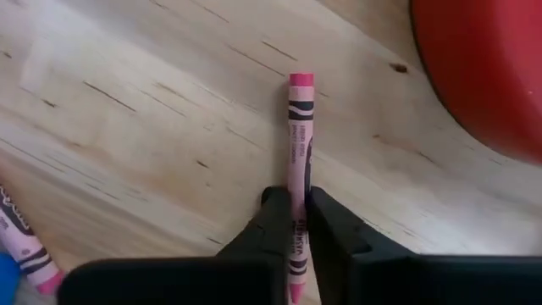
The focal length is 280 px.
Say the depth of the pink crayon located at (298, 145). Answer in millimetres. 84 millimetres.
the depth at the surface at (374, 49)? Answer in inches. 3.2 inches.
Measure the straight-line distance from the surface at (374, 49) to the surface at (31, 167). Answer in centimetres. 11.2 centimetres.
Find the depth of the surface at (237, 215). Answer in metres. 0.095 metres.
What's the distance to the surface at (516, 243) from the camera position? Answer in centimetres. 10.6 centimetres.
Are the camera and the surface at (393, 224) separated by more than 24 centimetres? No.
